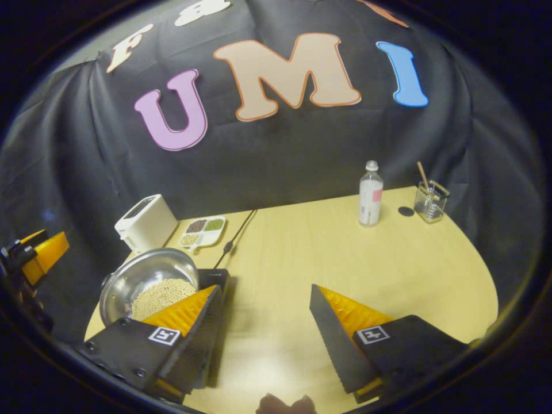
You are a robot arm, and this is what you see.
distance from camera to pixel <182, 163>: 539 millimetres
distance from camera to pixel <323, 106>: 434 millimetres
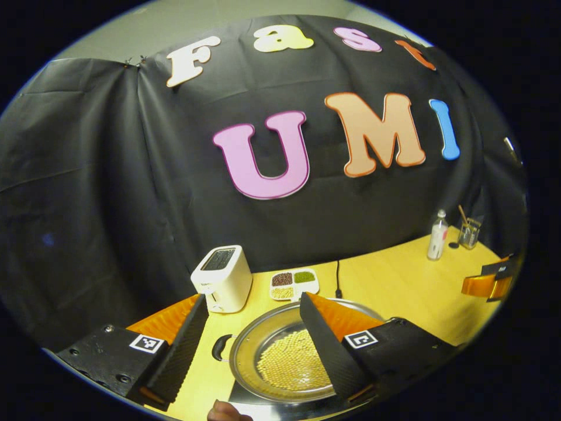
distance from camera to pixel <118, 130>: 417 millimetres
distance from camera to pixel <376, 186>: 551 millimetres
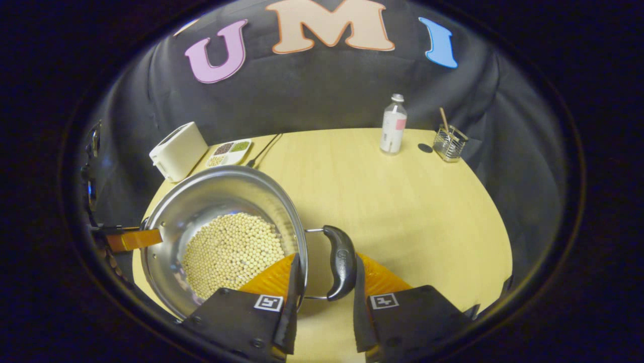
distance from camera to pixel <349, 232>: 286 millimetres
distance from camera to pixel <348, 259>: 112 millimetres
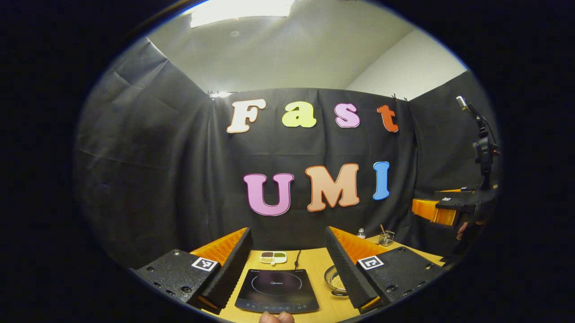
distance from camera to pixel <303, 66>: 1550 millimetres
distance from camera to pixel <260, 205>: 798 millimetres
